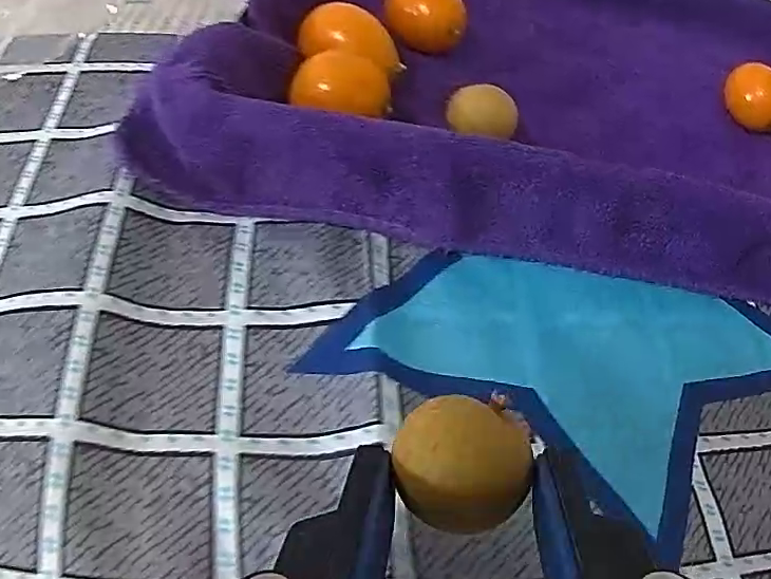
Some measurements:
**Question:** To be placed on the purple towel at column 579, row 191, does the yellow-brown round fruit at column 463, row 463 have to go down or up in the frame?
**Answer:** up

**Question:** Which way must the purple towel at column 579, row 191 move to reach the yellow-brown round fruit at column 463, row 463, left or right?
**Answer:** left

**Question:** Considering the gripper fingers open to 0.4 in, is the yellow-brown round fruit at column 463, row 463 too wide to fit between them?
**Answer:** Yes.

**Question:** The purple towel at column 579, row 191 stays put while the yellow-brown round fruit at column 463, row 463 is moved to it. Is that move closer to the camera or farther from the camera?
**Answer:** farther

